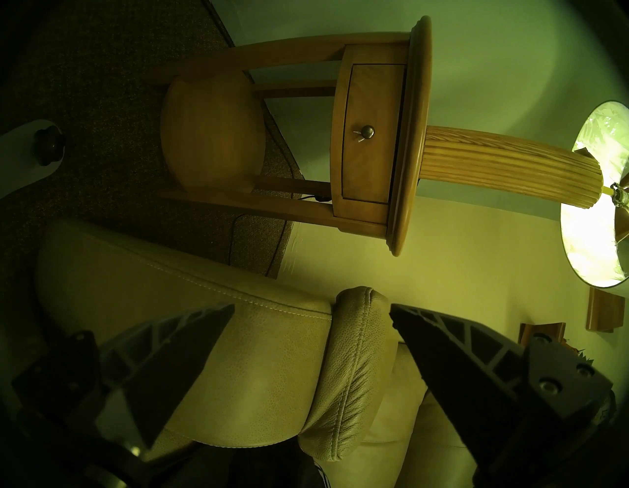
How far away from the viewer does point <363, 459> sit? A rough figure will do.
Around 52 cm.
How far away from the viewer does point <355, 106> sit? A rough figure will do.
Around 33 cm.
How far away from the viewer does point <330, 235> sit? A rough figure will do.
Around 142 cm.
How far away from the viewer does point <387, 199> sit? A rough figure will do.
Around 37 cm.
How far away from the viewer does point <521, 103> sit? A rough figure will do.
Around 60 cm.
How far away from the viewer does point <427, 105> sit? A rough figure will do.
Around 28 cm.
